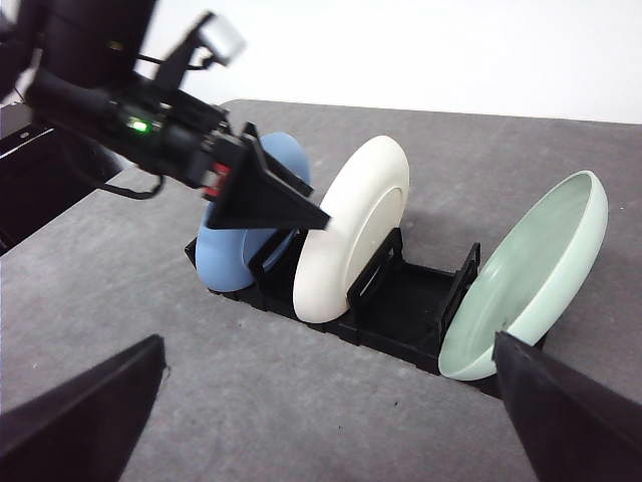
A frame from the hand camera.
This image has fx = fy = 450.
**Determine whether the surface at (x=442, y=366) is positioned at a distance of less than 8 in from the camera. Return JSON.**
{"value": false}

**Tell me how far into the scene the surface at (x=183, y=159) sits, measured from the camera. Use inches. Return JSON.**
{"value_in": 12.4}

**Assess if the surface at (x=44, y=262) is at a larger distance from the camera than the surface at (x=418, y=418). Return JSON.**
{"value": true}

**Is the surface at (x=280, y=147) nearer than 9.2 in to the camera or not? Return JSON.**
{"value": false}

**Looking at this photo, what's the depth of the surface at (x=458, y=368)? Use inches. Return JSON.**
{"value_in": 14.0}

**How distant is the surface at (x=442, y=366) from the surface at (x=280, y=147)? Use inches. Return JSON.**
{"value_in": 10.7}

**Find the depth of the surface at (x=434, y=412). Use inches. Return JSON.**
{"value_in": 16.0}

